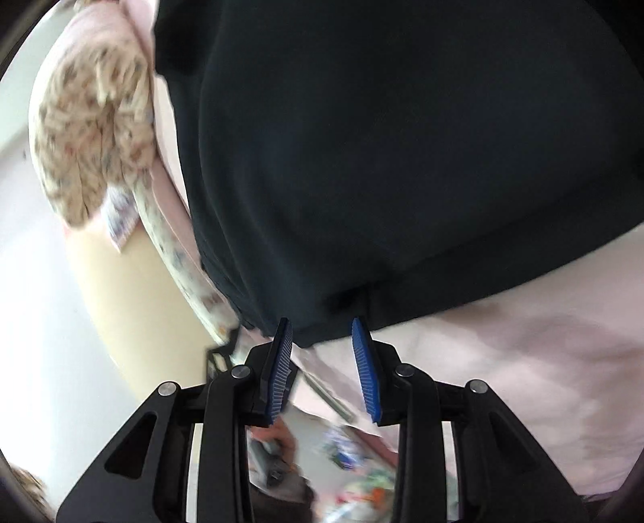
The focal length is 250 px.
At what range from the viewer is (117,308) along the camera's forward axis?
73.1 cm

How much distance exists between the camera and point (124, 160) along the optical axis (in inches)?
17.07

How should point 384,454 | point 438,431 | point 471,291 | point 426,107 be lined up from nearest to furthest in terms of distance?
point 438,431
point 426,107
point 471,291
point 384,454

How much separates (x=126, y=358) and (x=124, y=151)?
772 millimetres

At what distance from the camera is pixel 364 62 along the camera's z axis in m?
0.067

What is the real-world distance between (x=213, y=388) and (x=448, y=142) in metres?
0.107

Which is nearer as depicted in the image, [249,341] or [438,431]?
[438,431]

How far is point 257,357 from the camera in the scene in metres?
0.089

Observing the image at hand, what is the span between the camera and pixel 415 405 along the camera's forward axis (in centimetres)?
5.4

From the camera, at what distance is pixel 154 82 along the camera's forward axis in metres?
0.283

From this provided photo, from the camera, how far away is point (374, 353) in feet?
0.278

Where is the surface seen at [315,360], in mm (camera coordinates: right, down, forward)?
(-8, 144, 346)

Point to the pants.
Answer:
(382, 160)

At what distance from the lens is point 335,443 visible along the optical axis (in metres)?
0.709

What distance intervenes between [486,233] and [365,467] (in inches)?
36.56

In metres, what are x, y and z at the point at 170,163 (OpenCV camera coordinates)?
(-0.342, -0.222, 0.458)

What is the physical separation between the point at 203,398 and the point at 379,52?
0.413 feet

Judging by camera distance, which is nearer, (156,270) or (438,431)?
(438,431)
